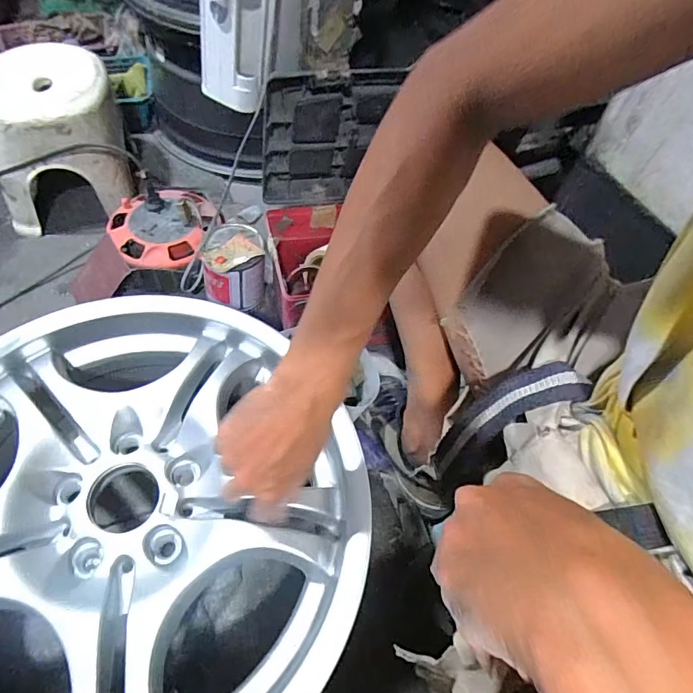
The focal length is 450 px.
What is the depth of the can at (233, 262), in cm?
77.4
